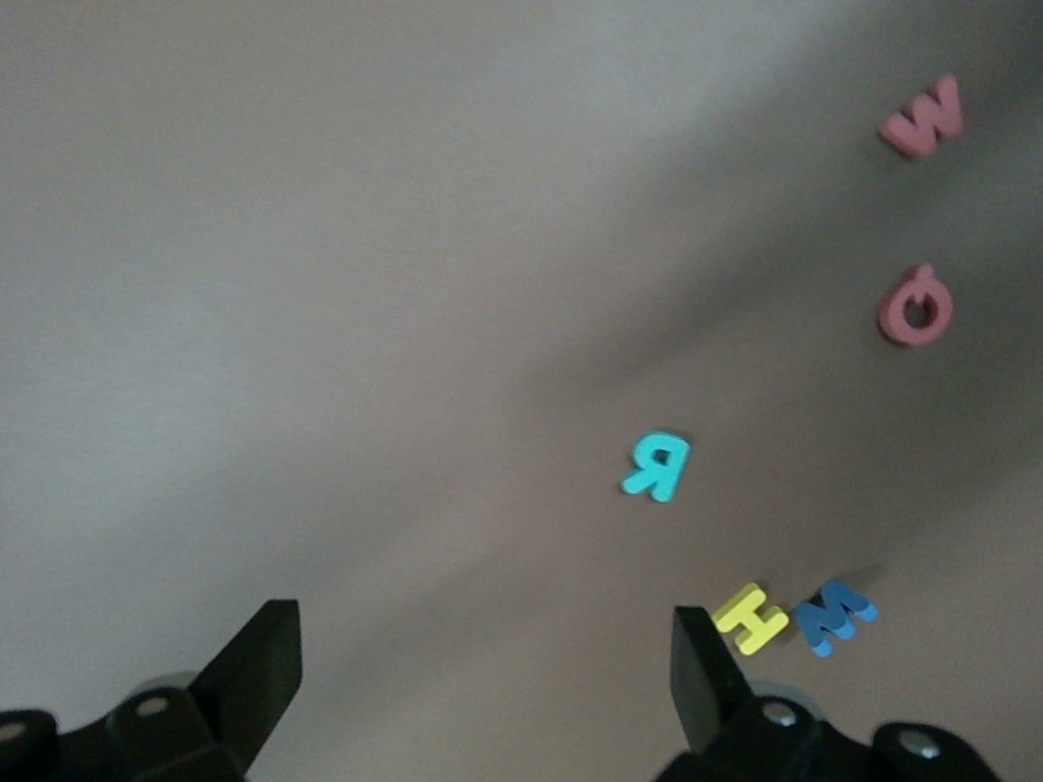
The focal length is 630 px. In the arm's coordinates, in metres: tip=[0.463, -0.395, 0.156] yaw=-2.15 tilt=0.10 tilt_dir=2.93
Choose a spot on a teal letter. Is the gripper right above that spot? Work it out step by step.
Teal letter: at (660, 455)
Where the gripper would land: (494, 460)
Gap right in the image ≈ 0.086 m
Gap up in the image ≈ 0.000 m
Image right, in the arm's axes = (cos(yaw), sin(yaw)) = (cos(-2.15), sin(-2.15)) = (-0.547, -0.837)
Image up, in the arm's axes = (-sin(yaw), cos(yaw)) = (0.837, -0.547)
Move = gap right · image right + gap up · image up = 0.086 · (-0.547, -0.837) + 0.000 · (0.837, -0.547) = (-0.047, -0.072) m
Goal = tip + move = (0.463, -0.395) + (-0.047, -0.072) = (0.416, -0.467) m
Distance to move = √((-0.047)² + (-0.072)²) = 0.086 m
Lined up (within 0.02 m)? 0.086 ≥ 0.02, so no
